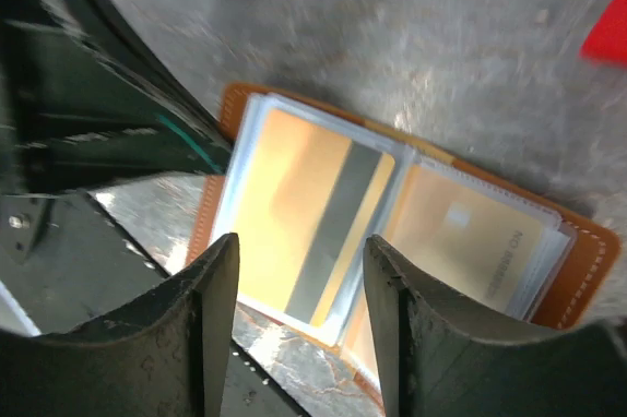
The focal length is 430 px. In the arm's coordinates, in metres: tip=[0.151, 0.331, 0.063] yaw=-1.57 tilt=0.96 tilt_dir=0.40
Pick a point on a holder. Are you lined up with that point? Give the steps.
Holder: at (587, 260)
Going straight down, the gripper lands at: (335, 235)
Offset right in the image ≈ 0.088 m
Offset up in the image ≈ -0.004 m
Image right, in the arm's axes = (cos(yaw), sin(yaw)) = (cos(-1.57), sin(-1.57)) = (0.001, -1.000)
Image up, in the arm's axes = (-sin(yaw), cos(yaw)) = (1.000, 0.001)
Move = offset right × image right + offset up × image up = 0.088 × (0.001, -1.000) + (-0.004) × (1.000, 0.001) = (-0.004, -0.088) m
Target = tip + move = (0.151, 0.331) + (-0.004, -0.088) = (0.147, 0.243) m
Length of the move = √((-0.004)² + (-0.088)²) = 0.088 m
Lined up (within 0.02 m)? 0.088 ≥ 0.02, so no
